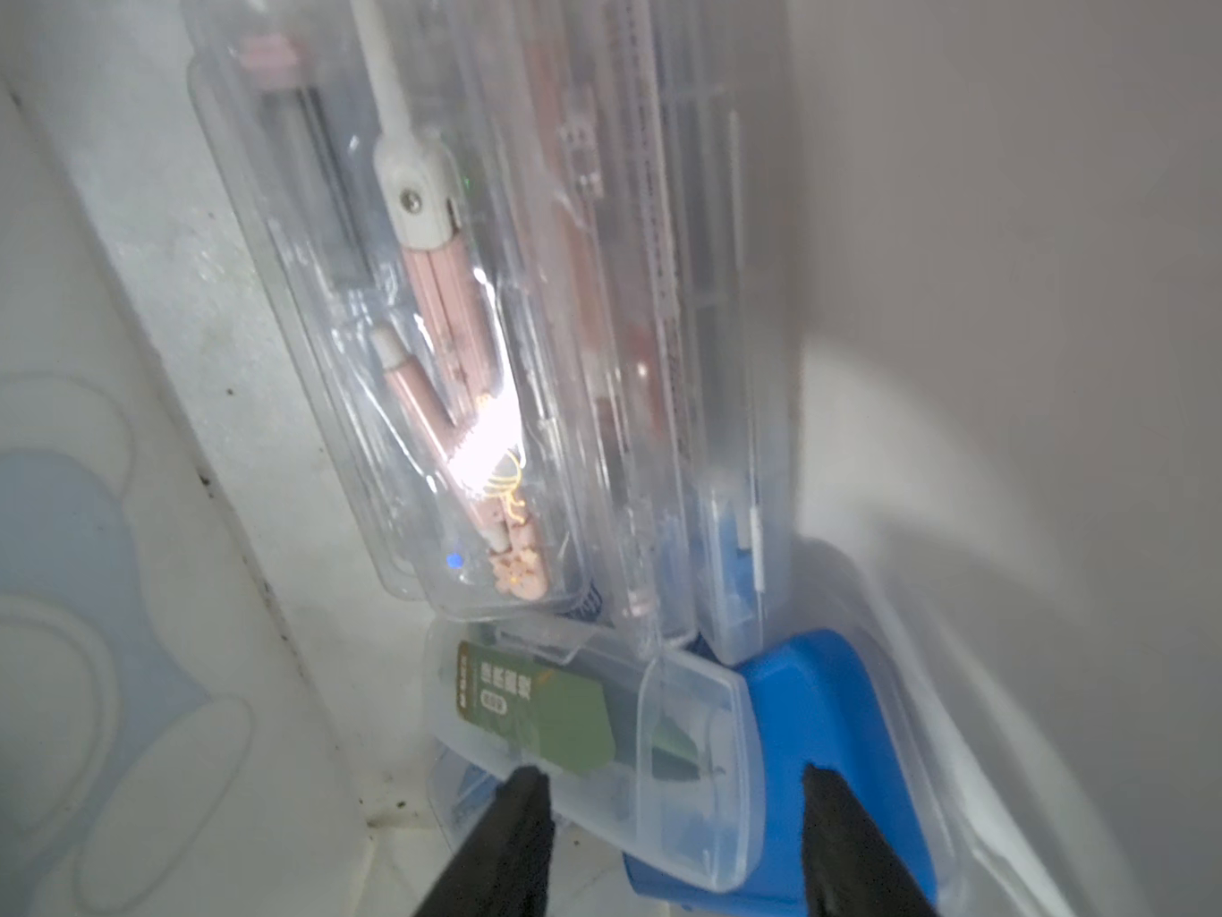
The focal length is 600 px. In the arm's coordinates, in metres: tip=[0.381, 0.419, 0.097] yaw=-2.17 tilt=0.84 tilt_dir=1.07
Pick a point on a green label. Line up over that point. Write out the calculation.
Green label: at (558, 720)
Spot straight below the gripper: (820, 678)
Offset right in the image ≈ -0.052 m
Offset up in the image ≈ -0.037 m
Image right, in the arm's axes = (cos(yaw), sin(yaw)) = (cos(-2.17), sin(-2.17)) = (-0.564, -0.826)
Image up, in the arm's axes = (-sin(yaw), cos(yaw)) = (0.826, -0.564)
Move = offset right × image right + offset up × image up = -0.052 × (-0.564, -0.826) + (-0.037) × (0.826, -0.564) = (-0.001, 0.064) m
Goal = tip + move = (0.381, 0.419) + (-0.001, 0.064) = (0.380, 0.483) m
Distance to move = √((-0.001)² + 0.064²) = 0.064 m
Already lined up (within 0.02 m)? 0.064 ≥ 0.02, so no
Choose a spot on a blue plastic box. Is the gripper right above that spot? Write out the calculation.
Blue plastic box: at (846, 711)
Spot straight below the gripper: (820, 678)
Offset right in the image ≈ 0.005 m
Offset up in the image ≈ -0.006 m
Image right, in the arm's axes = (cos(yaw), sin(yaw)) = (cos(-2.17), sin(-2.17)) = (-0.564, -0.826)
Image up, in the arm's axes = (-sin(yaw), cos(yaw)) = (0.826, -0.564)
Move = offset right × image right + offset up × image up = 0.005 × (-0.564, -0.826) + (-0.006) × (0.826, -0.564) = (-0.008, -0.001) m
Goal = tip + move = (0.381, 0.419) + (-0.008, -0.001) = (0.373, 0.418) m
Distance to move = √((-0.008)² + (-0.001)²) = 0.008 m
Lined up (within 0.02 m)? 0.008 < 0.02, so yes
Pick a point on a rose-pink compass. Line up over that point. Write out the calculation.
Rose-pink compass: at (440, 291)
Spot straight below the gripper: (820, 678)
Offset right in the image ≈ -0.079 m
Offset up in the image ≈ 0.059 m
Image right, in the arm's axes = (cos(yaw), sin(yaw)) = (cos(-2.17), sin(-2.17)) = (-0.564, -0.826)
Image up, in the arm's axes = (-sin(yaw), cos(yaw)) = (0.826, -0.564)
Move = offset right × image right + offset up × image up = -0.079 × (-0.564, -0.826) + 0.059 × (0.826, -0.564) = (0.093, 0.032) m
Goal = tip + move = (0.381, 0.419) + (0.093, 0.032) = (0.474, 0.451) m
Distance to move = √(0.093² + 0.032²) = 0.098 m
Already lined up (within 0.02 m)? 0.098 ≥ 0.02, so no
